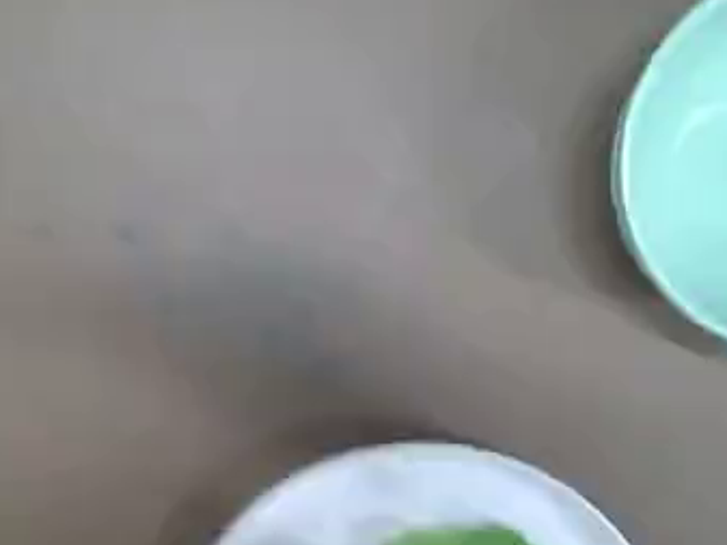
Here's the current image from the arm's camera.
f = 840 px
**How far from the camera would you say point (607, 166) is?**
Somewhere near 32.5 cm.

**What is the depth value of point (339, 528)?**
About 31.9 cm from the camera.

**If I'm looking through this camera, how far away is point (555, 520)?**
Looks like 32.1 cm.

**What's the depth of point (74, 128) in this frame?**
Its depth is about 31.4 cm.

**Has point (1, 104) got more than 60 cm of space between it and the camera? Reply YES or NO.**
NO

**How much distance separates the camera from point (74, 274)?**
Maybe 31.6 cm.

**What's the camera depth reading for point (408, 281)?**
Its depth is about 32.3 cm.

